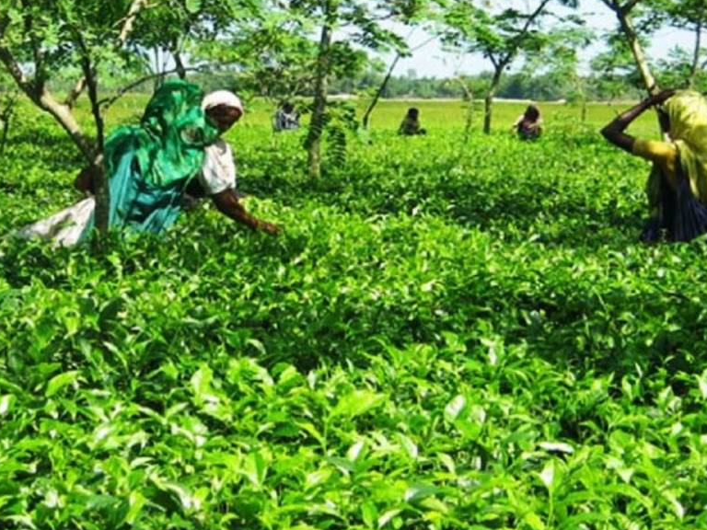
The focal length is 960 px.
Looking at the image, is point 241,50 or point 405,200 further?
point 405,200

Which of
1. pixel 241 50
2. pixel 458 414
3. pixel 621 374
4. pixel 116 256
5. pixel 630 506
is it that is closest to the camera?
pixel 630 506

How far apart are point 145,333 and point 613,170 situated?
36.9 ft

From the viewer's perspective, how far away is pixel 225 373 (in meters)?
3.31

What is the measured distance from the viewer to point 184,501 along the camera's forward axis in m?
2.27

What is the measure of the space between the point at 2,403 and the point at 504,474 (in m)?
1.46

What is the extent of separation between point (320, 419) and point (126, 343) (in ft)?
2.91

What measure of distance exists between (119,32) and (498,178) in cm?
718

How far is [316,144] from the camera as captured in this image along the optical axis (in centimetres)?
1188

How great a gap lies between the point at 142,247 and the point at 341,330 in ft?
5.81

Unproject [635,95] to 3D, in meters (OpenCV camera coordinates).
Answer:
(7.03, -4.23, 24.19)

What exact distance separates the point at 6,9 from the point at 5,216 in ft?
5.39

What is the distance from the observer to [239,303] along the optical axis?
428 cm

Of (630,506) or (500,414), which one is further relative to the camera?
(500,414)

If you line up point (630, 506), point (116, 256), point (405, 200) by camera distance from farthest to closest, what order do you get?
point (405, 200)
point (116, 256)
point (630, 506)

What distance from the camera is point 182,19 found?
5486 mm

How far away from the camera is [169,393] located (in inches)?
121

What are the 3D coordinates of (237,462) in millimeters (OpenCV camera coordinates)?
(-293, 497, 2428)

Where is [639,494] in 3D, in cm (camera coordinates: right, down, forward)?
(71, 57, 242)

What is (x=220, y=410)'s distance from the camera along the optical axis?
2905mm

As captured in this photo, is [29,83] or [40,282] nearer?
[40,282]

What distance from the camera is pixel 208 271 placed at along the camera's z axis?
499 centimetres

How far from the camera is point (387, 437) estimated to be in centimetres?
289
